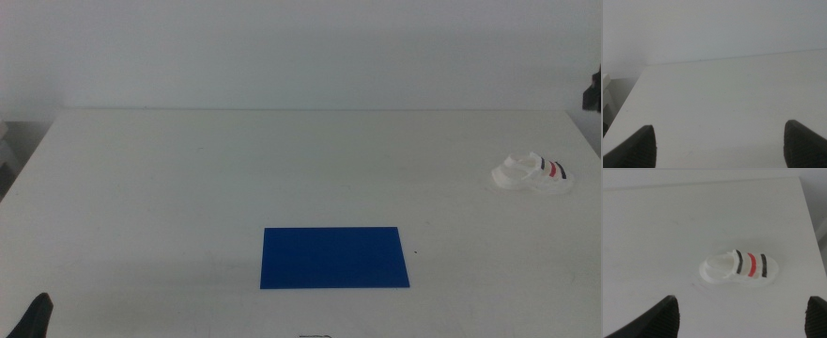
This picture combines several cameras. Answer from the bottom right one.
**Question:** How far must the end effector move forward until its tips are level with the shoe at (738,267) in millimetres?
**Answer:** 207 mm

